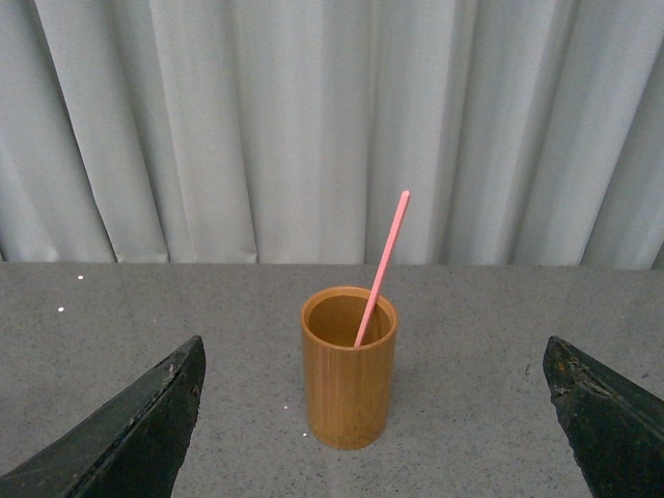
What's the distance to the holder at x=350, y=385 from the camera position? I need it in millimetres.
Around 337 mm
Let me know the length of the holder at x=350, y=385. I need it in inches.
Around 5.8 in
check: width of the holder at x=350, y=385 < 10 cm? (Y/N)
Y
